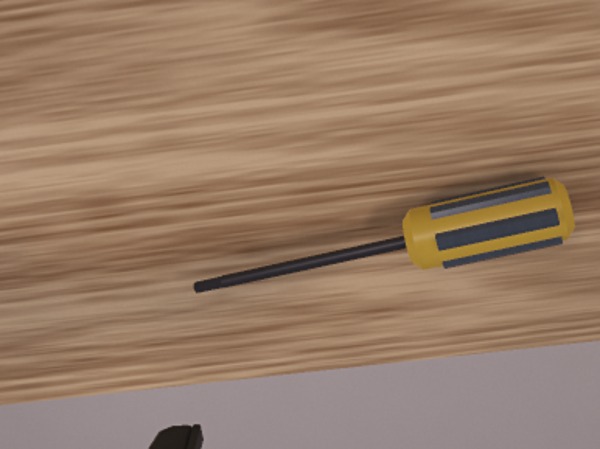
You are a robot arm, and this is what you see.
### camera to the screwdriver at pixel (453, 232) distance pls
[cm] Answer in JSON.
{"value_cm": 22.1}

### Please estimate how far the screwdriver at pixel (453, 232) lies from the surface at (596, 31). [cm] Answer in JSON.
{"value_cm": 7.5}

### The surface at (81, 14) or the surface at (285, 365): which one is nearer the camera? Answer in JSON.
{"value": "surface at (81, 14)"}

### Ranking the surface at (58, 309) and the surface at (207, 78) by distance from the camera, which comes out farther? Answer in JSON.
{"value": "surface at (58, 309)"}

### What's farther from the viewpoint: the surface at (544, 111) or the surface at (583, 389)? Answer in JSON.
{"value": "surface at (583, 389)"}

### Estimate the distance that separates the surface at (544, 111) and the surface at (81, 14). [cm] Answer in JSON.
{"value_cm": 14.4}

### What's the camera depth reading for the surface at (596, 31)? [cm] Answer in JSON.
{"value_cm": 19.8}

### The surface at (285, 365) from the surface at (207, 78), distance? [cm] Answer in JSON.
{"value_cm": 12.3}

